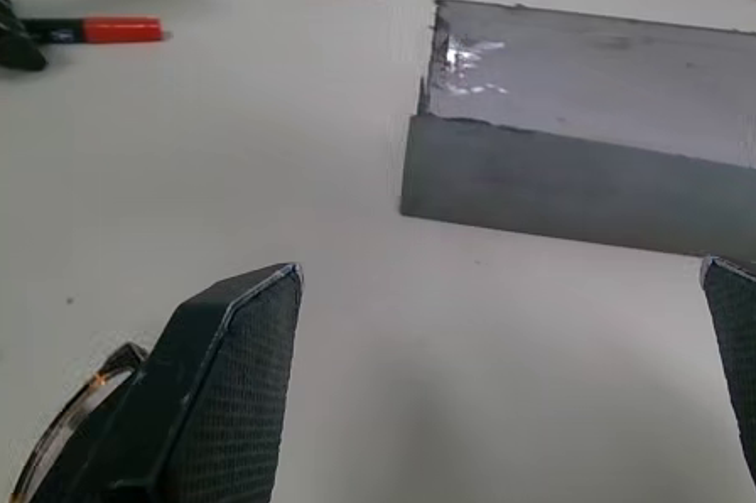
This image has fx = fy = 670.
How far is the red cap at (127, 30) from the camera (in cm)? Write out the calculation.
True size: about 3.2 cm
Endpoints: (85, 30), (161, 30)
Apparent size = 161 - 85 = 76 px
Distance = focal length * true size / apparent size = 670 * 3.2 / 76 = 28.2 cm
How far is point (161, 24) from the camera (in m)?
0.326
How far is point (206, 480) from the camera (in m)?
0.064
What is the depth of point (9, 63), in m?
0.274
